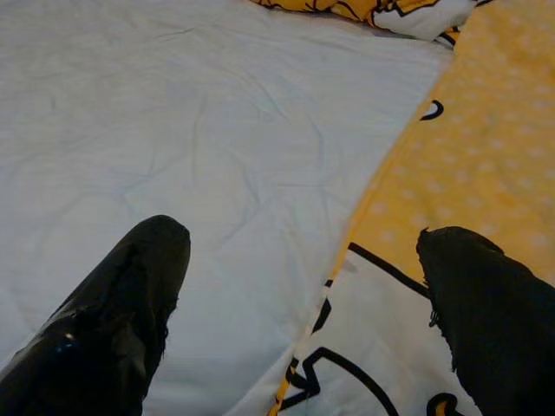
- How distant is the point at column 99, row 125 from the point at column 225, row 354 (centimetres)?
- 33.6 cm
- Estimate the distance that separates the point at column 297, row 61 and the point at column 111, row 321. [centimetres]
- 51.6 cm
- Looking from the camera, how much further away is the point at column 239, row 395 than the point at column 111, row 321 (centimetres)?
- 19.1 cm
- hey which is further back, the point at column 99, row 125 or the point at column 297, row 61
- The point at column 297, row 61
